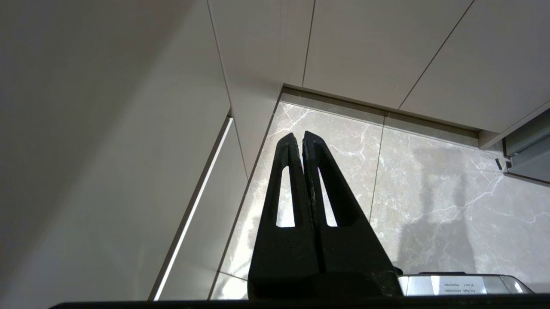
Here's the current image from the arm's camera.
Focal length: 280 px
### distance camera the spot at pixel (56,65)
I'd estimate 15.6cm.

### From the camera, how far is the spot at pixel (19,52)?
About 13.7cm.

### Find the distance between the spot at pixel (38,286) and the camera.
It's 18.2cm away.

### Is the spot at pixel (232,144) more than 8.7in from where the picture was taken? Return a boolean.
True

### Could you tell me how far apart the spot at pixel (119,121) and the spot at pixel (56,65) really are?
Roughly 6.5cm in a straight line.

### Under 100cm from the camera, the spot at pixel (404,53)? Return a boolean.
True

